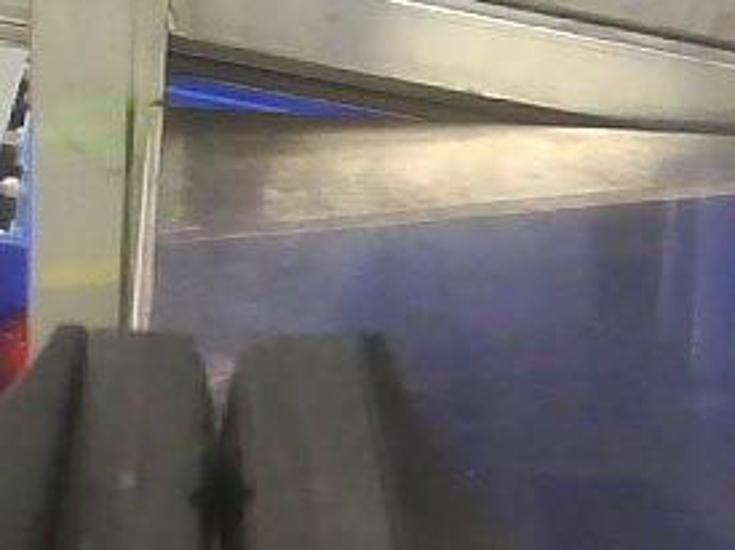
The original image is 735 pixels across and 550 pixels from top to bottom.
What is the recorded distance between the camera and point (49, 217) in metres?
0.619

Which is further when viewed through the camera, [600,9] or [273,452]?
[600,9]

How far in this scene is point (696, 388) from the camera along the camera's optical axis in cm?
44.0

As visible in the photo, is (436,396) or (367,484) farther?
(436,396)

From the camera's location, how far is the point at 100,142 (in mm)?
614

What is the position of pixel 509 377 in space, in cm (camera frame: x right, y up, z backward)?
(4.3, -3.1, -42.8)

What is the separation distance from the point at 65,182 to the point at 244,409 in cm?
53.7

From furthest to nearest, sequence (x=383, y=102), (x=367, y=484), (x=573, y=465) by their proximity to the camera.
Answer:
(x=383, y=102) > (x=573, y=465) > (x=367, y=484)

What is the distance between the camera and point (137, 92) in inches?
23.98

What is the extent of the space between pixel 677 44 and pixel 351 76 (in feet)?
0.551

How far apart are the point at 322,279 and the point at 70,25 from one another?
7.88 inches

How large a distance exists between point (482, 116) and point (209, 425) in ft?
1.875

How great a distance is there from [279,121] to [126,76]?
7.4 cm

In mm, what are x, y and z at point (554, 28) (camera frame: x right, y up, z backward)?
(90, 120, -656)

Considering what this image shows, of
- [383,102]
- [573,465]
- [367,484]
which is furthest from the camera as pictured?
[383,102]

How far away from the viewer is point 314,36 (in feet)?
2.051

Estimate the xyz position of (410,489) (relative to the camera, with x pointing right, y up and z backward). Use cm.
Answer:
(0.3, -1.4, -9.3)

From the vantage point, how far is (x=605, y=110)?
2.208 feet

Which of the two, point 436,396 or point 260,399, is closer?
point 260,399

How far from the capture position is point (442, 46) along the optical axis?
2.110 ft

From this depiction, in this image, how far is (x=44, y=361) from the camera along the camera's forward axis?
0.111m

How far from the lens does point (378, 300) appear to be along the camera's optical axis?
462 millimetres
